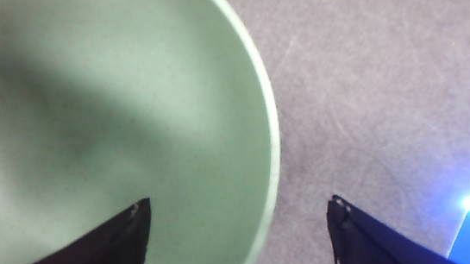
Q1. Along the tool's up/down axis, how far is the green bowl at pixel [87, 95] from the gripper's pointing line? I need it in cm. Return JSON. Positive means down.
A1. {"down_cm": -1.7}

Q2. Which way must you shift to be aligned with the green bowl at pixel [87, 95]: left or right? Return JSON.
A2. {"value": "left"}

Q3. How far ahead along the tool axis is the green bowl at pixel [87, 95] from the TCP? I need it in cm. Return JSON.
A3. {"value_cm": 8.6}

